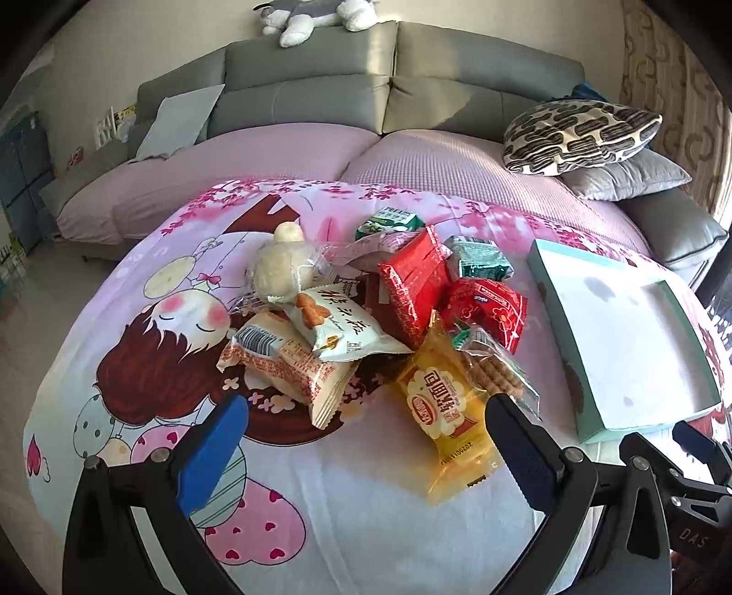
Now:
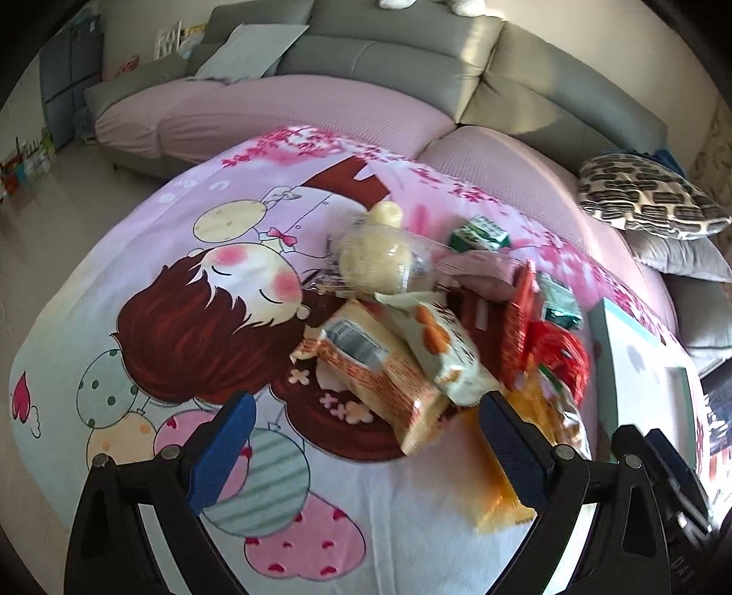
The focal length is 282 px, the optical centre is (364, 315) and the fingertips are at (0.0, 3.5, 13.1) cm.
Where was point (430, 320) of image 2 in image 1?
[308, 302]
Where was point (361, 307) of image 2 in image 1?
[265, 313]
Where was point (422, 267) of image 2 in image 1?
[315, 266]
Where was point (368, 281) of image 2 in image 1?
[272, 292]
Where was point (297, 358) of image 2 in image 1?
[223, 367]
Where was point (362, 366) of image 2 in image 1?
[266, 358]
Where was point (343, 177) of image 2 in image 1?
[258, 215]
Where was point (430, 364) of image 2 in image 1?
[312, 339]
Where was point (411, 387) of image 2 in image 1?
[304, 364]
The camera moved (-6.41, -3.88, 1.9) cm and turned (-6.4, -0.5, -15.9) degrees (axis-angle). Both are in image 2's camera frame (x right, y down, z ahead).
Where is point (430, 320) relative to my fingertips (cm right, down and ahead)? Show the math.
In image 1: (308, 302)
Lens distortion: small
Without the rotation = (308, 302) rotated by (6.4, 0.5, 15.9) degrees = (320, 256)
Parallax in x = 320 − 430 = -110 px
Pixels from centre = 320 − 364 = -44 px
Depth = (focal length × move right − pixels from centre × move ahead) / parallax = (282 × (-6.41) − (-44) × 1.9) / (-110) = (-1807.62 − (-83.6)) / (-110) = -1724.02 / (-110) = 15.7 cm
Right of the camera = (x − centre x) × depth / focal length = (430 − 364) × 15.7 / 282 = 3.7 cm
Down from the camera = (y − centre y) × depth / focal length = (320 − 315) × 15.7 / 282 = 0.3 cm
Offset = (right, down, depth) − fingertips = (3.7, 0.3, 15.7) − (0.0, 3.5, 13.1) = (3.7, -3.2, 2.6) cm
If I closed now, would that point be between the fingertips? no
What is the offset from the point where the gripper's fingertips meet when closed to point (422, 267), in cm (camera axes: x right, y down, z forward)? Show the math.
In image 1: (315, 266)
Lens distortion: small
Without the rotation = (315, 266) rotated by (6.4, 0.5, 15.9) degrees = (336, 222)
Parallax in x = 336 − 422 = -86 px
Pixels from centre = 336 − 364 = -28 px
Depth = (focal length × move right − pixels from centre × move ahead) / parallax = (282 × (-6.41) − (-28) × 1.9) / (-86) = (-1807.62 − (-53.2)) / (-86) = -1754.42 / (-86) = 20.4 cm
Right of the camera = (x − centre x) × depth / focal length = (422 − 364) × 20.4 / 282 = 4.2 cm
Down from the camera = (y − centre y) × depth / focal length = (267 − 315) × 20.4 / 282 = -3.5 cm
Offset = (right, down, depth) − fingertips = (4.2, -3.5, 20.4) − (0.0, 3.5, 13.1) = (4.2, -7.0, 7.3) cm
If I closed now, would that point be between the fingertips? no
